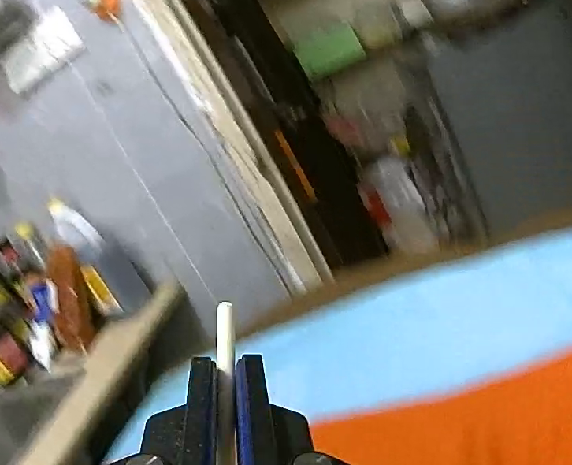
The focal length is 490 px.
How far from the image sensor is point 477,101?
101.0 cm

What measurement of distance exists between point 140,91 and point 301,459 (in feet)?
2.523

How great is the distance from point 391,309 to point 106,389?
16.65 inches

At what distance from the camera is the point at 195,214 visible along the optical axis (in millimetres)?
835

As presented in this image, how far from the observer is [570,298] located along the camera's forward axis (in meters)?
0.352

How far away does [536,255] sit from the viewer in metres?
0.416

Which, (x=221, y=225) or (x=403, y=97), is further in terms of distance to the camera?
(x=403, y=97)

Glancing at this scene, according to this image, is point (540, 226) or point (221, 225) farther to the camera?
point (221, 225)

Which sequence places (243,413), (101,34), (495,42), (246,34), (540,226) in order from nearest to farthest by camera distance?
(243,413)
(540,226)
(101,34)
(495,42)
(246,34)

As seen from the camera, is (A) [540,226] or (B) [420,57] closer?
(A) [540,226]

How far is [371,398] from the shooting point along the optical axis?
0.370 meters

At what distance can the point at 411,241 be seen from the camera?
171.5cm

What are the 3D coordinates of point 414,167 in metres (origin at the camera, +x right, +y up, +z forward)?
(0.469, 0.235, 1.715)

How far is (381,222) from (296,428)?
1636 millimetres

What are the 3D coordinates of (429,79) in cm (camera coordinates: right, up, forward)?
(33.4, 34.6, 103.4)

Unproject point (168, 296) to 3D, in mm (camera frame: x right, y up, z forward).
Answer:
(-212, -116, 853)

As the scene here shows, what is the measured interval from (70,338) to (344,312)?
54.9 centimetres

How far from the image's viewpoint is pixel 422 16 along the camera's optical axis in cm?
170.7

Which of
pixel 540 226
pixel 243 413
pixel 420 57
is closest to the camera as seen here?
pixel 243 413

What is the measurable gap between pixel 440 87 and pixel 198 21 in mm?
551

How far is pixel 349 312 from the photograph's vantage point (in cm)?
48.5

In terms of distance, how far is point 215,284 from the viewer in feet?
2.908

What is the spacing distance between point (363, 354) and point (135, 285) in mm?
542
